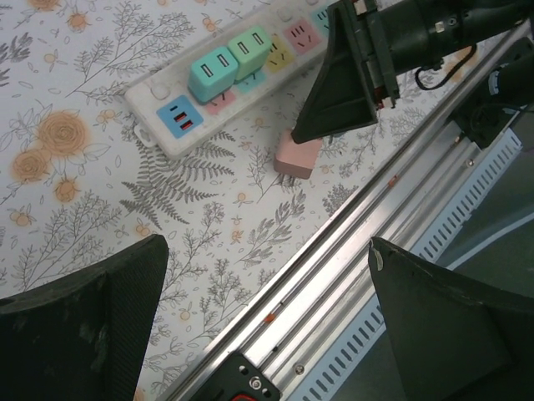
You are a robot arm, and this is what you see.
Prompt: Scrolling through this picture from its lower end, which of the pink plug @ (298, 157) or the aluminium rail @ (359, 242) do you come across first?
Response: the aluminium rail

Prompt: Sweeping sideways from the photo's centre, which direction gets you to the edge without ever passing the aluminium rail @ (359, 242), left or right?
Response: left

Prompt: Suppose the aluminium rail @ (359, 242) got nudged directly toward the green plug @ (250, 48). Would it move to the right or left in the image?
Response: left

Prompt: Cutting away the image from the bottom up, is the white power strip @ (158, 117) gone before the green plug @ (250, 48)?
Response: yes

Prompt: A lid slides in horizontally and hides the pink plug @ (298, 157) only after hiding the teal plug @ (213, 71). From which side of the image does it enter: right or left?
Response: left

